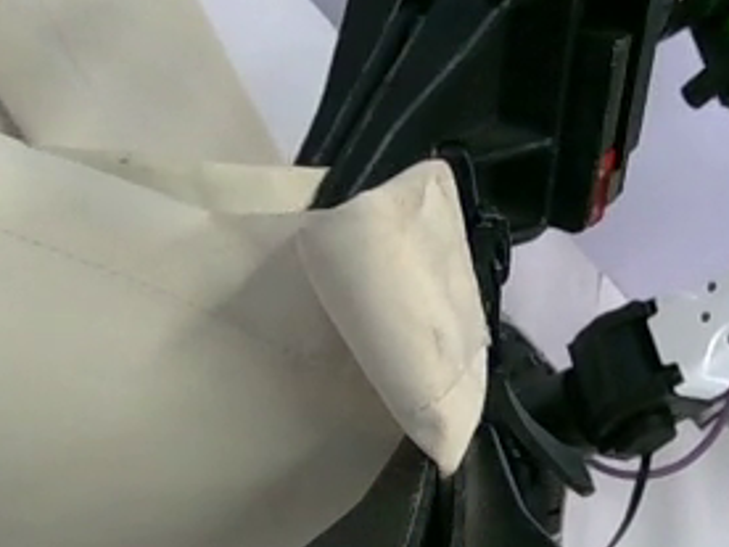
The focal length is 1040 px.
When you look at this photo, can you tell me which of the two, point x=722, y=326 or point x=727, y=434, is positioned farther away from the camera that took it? point x=727, y=434
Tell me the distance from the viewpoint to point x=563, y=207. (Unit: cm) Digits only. 25
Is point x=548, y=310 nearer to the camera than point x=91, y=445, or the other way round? point x=91, y=445
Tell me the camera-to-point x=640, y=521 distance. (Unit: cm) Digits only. 82
